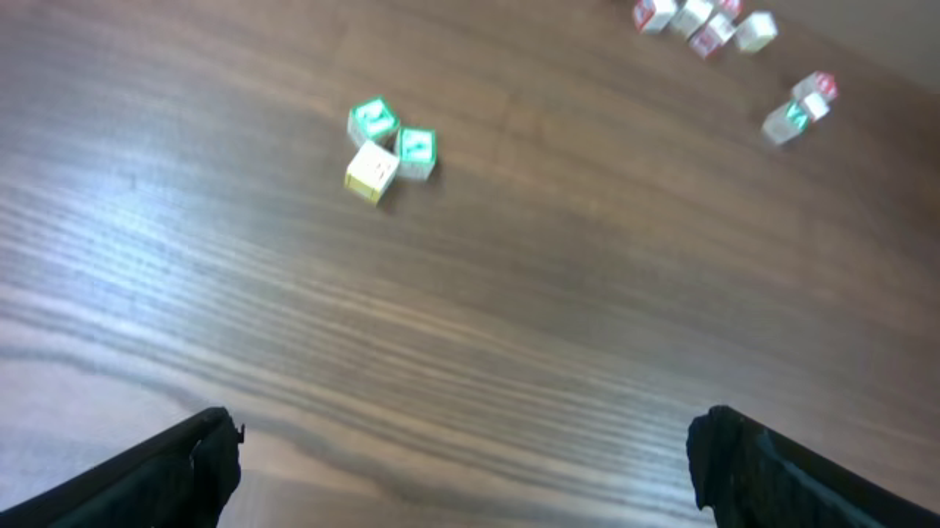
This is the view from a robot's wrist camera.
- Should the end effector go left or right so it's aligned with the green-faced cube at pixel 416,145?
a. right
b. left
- b
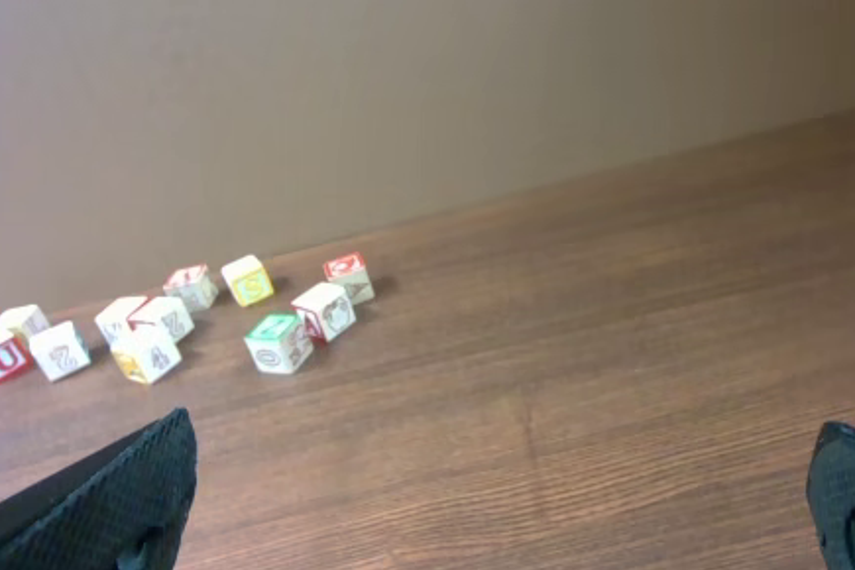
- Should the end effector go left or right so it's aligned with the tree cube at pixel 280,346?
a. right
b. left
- b
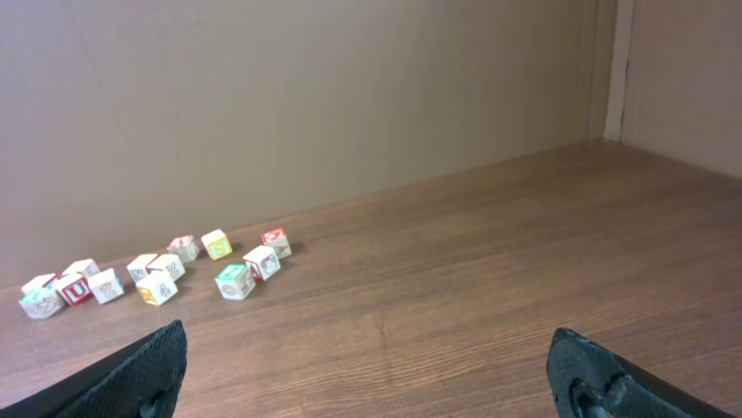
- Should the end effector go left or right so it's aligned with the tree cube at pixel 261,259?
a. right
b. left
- b
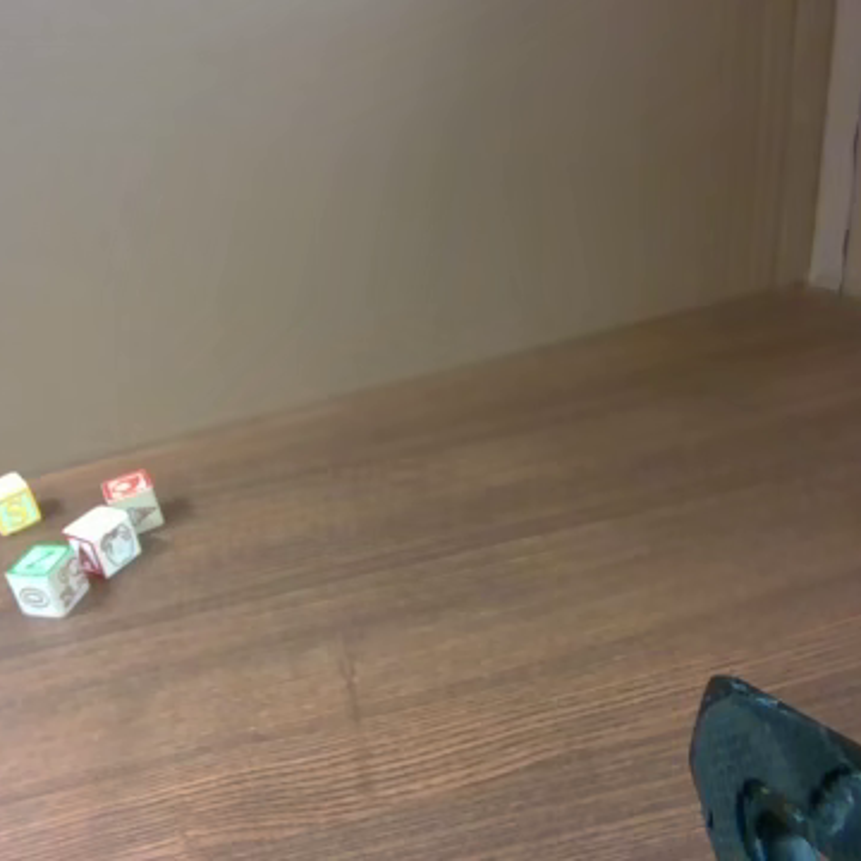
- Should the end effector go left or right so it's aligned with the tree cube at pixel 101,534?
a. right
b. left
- b
